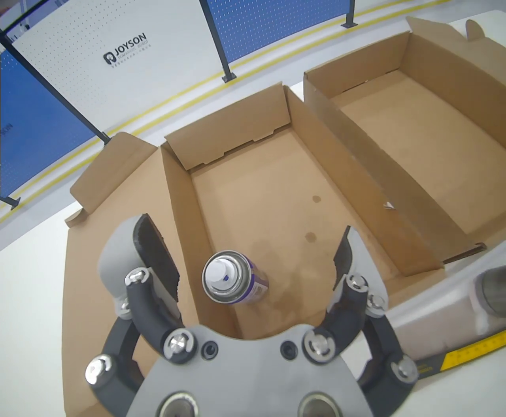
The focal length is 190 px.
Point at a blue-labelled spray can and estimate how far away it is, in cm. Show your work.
Position in the image: (233, 282)
Opposite edges: (211, 299), (252, 263)
Span in the image = √((252 − 211)² + (299 − 263)²) = 55 px
Physical span ≈ 4.3 cm
Distance from the camera = focal length × physical span ÷ span in the image = 190 × 4.3 ÷ 55 = 14.9 cm
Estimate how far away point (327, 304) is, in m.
0.210
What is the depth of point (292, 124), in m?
0.323
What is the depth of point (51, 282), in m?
0.323
